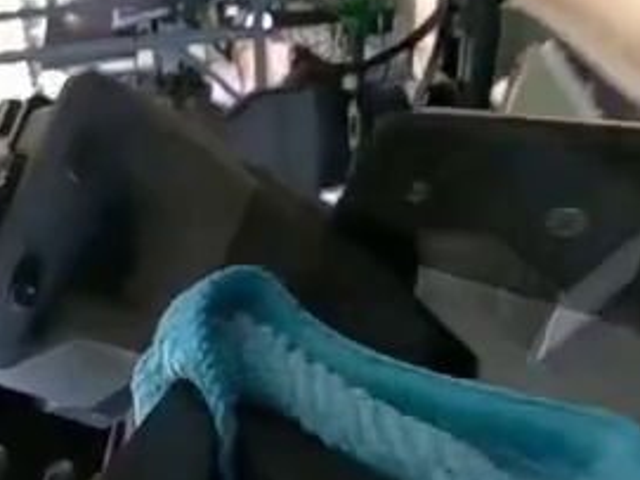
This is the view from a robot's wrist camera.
Is the point at (390, 237) farther from the camera than the point at (275, 157), or is it the other way around?
=> The point at (275, 157)
When you look at this photo, can you tell me which of the two, the point at (379, 91) or the point at (395, 450), is positioned farther away from the camera that took it?
=> The point at (379, 91)
From the point at (275, 157), how far is the point at (379, 91)? Round it.
=> About 9 centimetres
how far away is the point at (60, 289) from the camera in this shot
Round it.
=> About 12 centimetres
Which object lies further away from the lens, the point at (161, 268) or the point at (187, 459)?
=> The point at (161, 268)
What is the direct line distance between the point at (395, 450) and the point at (390, 237)? Round it.
=> About 7 centimetres
